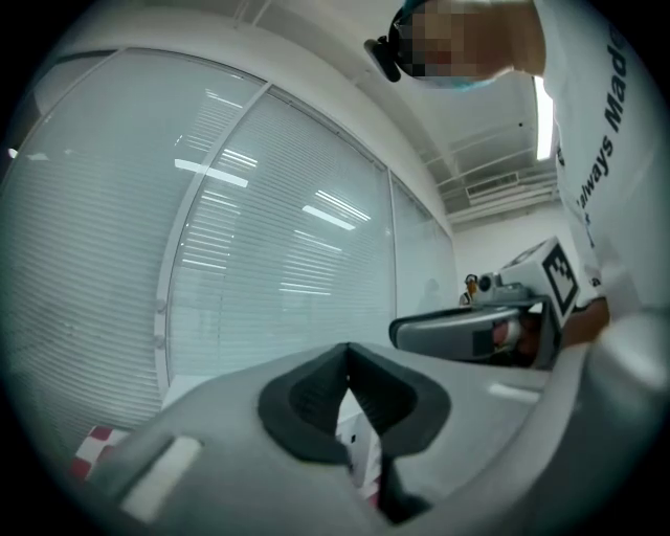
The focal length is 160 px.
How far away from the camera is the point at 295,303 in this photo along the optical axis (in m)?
0.610

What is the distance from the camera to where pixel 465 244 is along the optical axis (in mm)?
2899

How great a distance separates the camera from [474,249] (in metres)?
2.757

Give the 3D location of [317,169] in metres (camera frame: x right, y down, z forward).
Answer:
(-0.114, -0.547, 0.797)

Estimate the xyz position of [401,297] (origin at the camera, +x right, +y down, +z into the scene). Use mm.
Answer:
(506, 248, 1200)

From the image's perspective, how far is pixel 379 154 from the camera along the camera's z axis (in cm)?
134.2

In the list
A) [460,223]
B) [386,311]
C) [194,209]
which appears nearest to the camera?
[194,209]

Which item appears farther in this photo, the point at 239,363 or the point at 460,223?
the point at 460,223

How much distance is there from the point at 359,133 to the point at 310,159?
2.706ft

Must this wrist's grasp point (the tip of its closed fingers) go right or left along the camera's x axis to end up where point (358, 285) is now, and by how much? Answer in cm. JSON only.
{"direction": "right", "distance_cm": 10.7}

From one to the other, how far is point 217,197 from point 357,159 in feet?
3.438

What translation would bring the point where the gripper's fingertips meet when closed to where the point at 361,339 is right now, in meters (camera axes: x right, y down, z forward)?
(0.124, 0.355, 0.723)

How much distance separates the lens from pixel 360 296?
0.878 metres

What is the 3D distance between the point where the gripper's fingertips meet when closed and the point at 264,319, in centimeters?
50.3

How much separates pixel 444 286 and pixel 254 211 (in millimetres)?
2469

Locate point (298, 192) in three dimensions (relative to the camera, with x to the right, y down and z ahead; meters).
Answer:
(-0.185, -0.353, 0.693)

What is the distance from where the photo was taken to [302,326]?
24.05 inches

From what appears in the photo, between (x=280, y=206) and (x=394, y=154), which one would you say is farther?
(x=394, y=154)

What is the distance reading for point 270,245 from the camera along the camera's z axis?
0.572 metres

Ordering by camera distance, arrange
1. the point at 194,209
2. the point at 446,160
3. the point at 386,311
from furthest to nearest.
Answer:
1. the point at 446,160
2. the point at 386,311
3. the point at 194,209

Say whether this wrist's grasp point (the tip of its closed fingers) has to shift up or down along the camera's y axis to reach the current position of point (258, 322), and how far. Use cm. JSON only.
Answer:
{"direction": "down", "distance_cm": 14.2}

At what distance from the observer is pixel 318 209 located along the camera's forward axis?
2.501 ft

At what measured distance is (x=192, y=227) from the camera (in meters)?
0.388

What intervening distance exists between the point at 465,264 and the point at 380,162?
287.9 centimetres

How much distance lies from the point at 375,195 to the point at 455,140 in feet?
7.534

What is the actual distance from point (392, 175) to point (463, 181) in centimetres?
241.2

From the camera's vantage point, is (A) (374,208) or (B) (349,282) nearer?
(B) (349,282)
